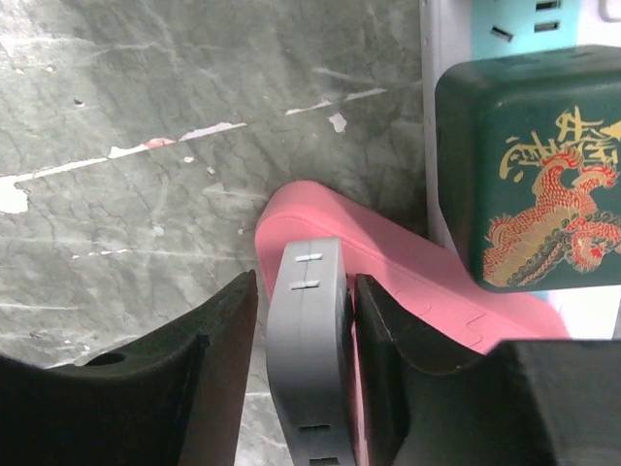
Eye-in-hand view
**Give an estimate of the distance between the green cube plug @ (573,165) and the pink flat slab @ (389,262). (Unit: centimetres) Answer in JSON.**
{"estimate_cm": 6.4}

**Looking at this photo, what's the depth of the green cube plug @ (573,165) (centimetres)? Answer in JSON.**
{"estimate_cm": 10.2}

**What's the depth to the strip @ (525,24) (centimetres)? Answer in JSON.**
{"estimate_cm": 13.5}

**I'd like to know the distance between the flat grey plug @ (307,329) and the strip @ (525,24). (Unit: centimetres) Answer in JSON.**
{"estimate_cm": 12.1}

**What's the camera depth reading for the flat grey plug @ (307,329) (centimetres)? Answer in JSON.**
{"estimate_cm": 11.0}

